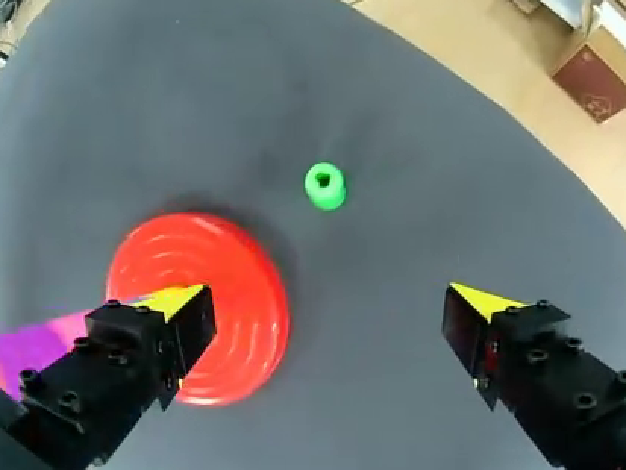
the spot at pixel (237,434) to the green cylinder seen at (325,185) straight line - 25.0 cm.
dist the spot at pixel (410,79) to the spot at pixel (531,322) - 25.0 cm.
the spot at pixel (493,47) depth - 94.0 cm.
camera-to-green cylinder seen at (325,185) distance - 21.8 cm.
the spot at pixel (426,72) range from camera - 25.2 cm.
